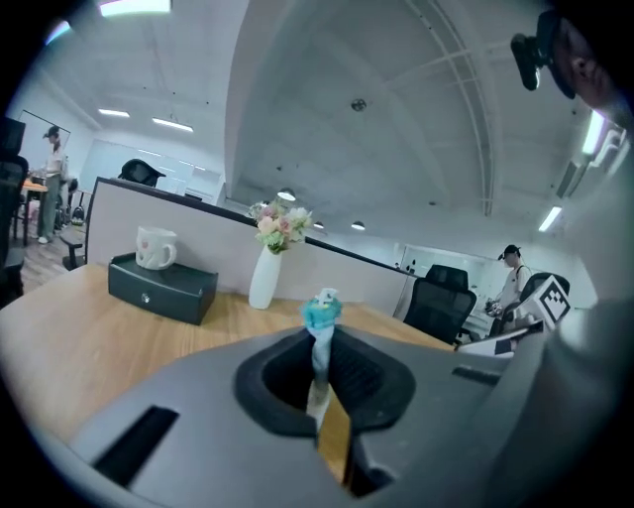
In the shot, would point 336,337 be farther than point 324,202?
No

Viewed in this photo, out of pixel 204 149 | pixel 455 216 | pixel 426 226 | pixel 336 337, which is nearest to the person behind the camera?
pixel 336 337

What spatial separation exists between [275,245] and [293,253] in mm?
149

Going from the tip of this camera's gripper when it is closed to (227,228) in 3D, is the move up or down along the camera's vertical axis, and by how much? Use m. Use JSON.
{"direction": "up", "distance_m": 0.124}

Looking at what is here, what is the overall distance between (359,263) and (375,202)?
521.3 centimetres

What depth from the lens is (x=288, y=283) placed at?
54.9cm

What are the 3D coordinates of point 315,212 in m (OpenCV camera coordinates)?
(-0.115, -1.865, 6.833)

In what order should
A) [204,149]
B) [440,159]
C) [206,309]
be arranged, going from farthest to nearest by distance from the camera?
1. [204,149]
2. [440,159]
3. [206,309]

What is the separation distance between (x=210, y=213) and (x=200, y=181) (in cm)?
472.7

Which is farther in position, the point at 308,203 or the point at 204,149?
the point at 308,203

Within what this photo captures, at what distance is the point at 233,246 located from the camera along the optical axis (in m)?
0.418

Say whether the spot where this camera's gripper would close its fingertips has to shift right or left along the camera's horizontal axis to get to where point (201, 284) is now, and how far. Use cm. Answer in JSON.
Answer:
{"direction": "left", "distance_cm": 26.5}

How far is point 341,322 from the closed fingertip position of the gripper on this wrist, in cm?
42.5

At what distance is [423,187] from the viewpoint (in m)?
3.456

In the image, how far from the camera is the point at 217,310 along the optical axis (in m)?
0.324

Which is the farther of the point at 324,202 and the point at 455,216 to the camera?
the point at 324,202

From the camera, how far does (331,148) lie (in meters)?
3.191

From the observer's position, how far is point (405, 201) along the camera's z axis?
176.20 inches

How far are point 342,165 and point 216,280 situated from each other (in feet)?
13.958

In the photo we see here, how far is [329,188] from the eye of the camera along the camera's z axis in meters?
5.013

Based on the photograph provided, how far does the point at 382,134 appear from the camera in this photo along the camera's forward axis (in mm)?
2390

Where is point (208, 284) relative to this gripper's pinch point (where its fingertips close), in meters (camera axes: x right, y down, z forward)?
(-0.258, 0.019, 0.184)

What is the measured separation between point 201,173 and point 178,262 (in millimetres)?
4794

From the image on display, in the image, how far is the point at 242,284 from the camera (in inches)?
17.88

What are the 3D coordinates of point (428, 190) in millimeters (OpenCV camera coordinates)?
(3155, -1765, 3524)

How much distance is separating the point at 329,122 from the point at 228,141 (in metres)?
1.978

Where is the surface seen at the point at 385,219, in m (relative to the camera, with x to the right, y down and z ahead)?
(2.762, -1.343, 5.704)
